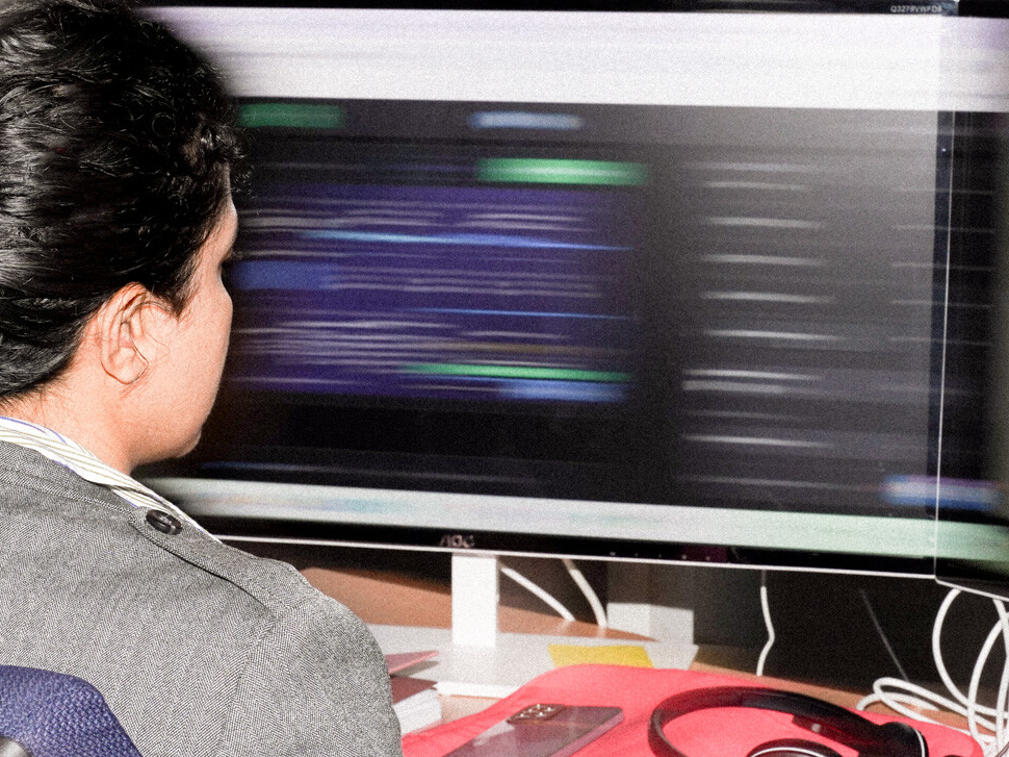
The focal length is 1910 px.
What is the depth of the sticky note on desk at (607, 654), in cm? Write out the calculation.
Opposite edges: (550, 655), (649, 655)
Real size ~ 7.3 cm
Size in the image = 649 - 550 = 99 px
Distance from the camera = focal length * real size / size in the image = 1910 * 7.3 / 99 = 140.8 cm
